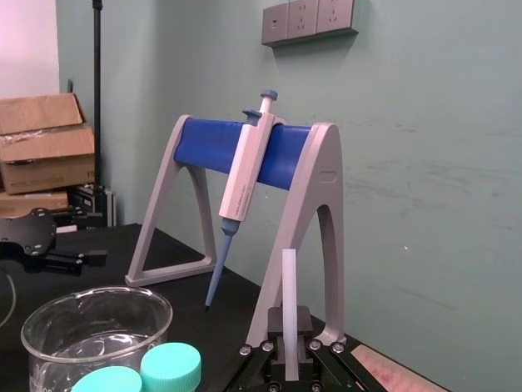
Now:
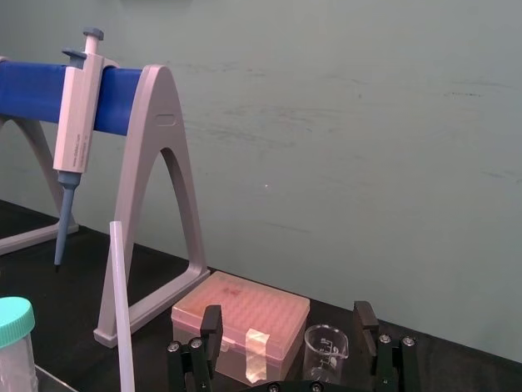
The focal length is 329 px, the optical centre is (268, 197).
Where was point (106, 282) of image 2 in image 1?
[250, 334]
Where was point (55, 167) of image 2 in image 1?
[220, 213]
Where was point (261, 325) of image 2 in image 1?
out of view
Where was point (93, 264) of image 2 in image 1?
[231, 307]
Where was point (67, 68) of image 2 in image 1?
[244, 126]
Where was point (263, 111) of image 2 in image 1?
[411, 168]
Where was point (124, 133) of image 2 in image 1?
[286, 187]
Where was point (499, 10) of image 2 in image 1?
out of view
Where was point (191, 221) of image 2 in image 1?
[335, 282]
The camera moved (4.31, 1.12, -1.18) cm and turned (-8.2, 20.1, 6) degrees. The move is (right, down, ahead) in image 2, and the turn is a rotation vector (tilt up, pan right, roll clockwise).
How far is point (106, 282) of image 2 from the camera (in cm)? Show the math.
Same point in image 1: (250, 334)
Lens distortion: small
With the camera's turn undone = (250, 334) rotated by (8.2, -20.1, -6) degrees = (144, 297)
Disparity in x = 144 - 106 = 38 px
Pixels from centre = 144 - 268 = -124 px
Depth = (focal length * move right - pixels from centre * move ahead) / disparity = (329 * 4.31 - (-124) * (-1.18)) / 38 = (1417.99 - 146.32) / 38 = 1271.67 / 38 = 33.5 cm
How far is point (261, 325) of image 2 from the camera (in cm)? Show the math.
Same point in image 1: out of view, so can't triangulate
Depth by eye ≈ 30.3 cm
